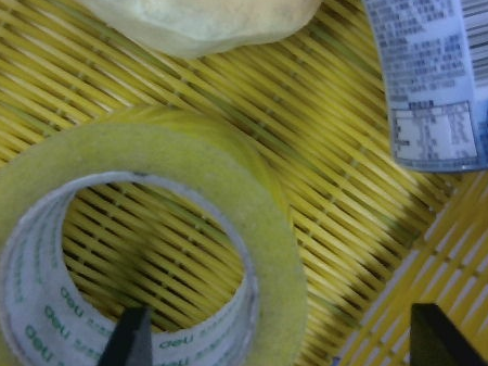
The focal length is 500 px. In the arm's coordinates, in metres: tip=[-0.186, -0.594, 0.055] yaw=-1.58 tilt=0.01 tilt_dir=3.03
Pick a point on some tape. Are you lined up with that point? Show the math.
Tape: pixel (27, 326)
Going straight down, the gripper lands at: (278, 324)
Gap right in the picture: about -0.082 m
Gap up in the picture: about -0.001 m
Picture right, in the arm's axes = (cos(yaw), sin(yaw)) = (cos(-1.58), sin(-1.58)) = (-0.009, -1.000)
Picture up, in the arm's axes = (-sin(yaw), cos(yaw)) = (1.000, -0.009)
Move = gap right * picture right + gap up * picture up = -0.082 * (-0.009, -1.000) + (-0.001) * (1.000, -0.009) = (0.000, 0.082) m
Goal = tip + move = (-0.186, -0.594) + (0.000, 0.082) = (-0.186, -0.512) m
Length of the move = sqrt(0.000^2 + 0.082^2) = 0.082 m
Lined up (within 0.02 m)? 0.082 >= 0.02, so no
